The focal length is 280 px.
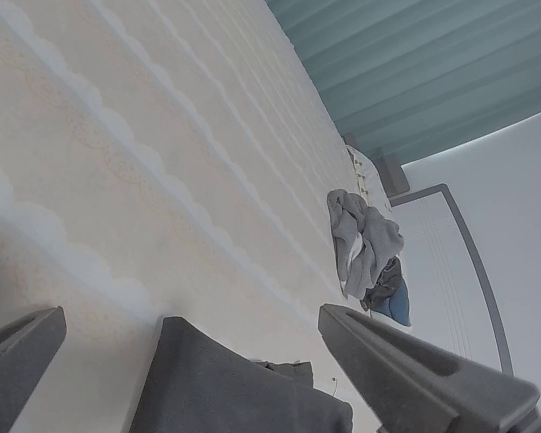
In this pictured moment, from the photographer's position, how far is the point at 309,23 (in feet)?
4.033

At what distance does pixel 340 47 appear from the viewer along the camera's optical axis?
1318mm

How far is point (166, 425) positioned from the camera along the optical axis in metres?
0.117

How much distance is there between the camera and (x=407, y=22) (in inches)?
46.73

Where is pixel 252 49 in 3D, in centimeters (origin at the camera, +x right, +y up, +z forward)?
(-2.0, 29.4, 44.7)

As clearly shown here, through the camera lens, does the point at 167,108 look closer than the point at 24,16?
No

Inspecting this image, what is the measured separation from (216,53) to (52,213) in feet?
0.916

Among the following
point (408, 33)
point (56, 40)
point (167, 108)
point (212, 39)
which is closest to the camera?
point (56, 40)

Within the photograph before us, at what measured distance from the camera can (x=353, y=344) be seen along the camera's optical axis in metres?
0.089

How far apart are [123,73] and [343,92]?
61.64 inches

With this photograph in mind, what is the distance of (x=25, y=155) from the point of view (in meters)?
0.087

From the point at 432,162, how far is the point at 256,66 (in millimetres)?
1651

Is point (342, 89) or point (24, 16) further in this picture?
point (342, 89)

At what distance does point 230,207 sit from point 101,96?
0.134 meters

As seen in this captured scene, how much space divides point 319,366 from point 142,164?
316 mm

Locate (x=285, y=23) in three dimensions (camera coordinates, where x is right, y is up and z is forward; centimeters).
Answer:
(12.2, 95.2, 123.5)

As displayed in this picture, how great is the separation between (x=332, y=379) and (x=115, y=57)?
17.52 inches

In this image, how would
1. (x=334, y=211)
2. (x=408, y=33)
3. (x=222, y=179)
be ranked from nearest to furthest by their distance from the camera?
(x=222, y=179) < (x=334, y=211) < (x=408, y=33)

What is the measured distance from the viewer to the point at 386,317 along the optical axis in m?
0.721

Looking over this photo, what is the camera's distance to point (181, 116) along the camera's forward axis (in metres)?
0.198

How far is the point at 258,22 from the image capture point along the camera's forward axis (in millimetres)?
599

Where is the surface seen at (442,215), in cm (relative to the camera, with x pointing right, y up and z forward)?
(90.3, -1.8, 141.6)

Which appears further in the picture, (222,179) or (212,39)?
(212,39)
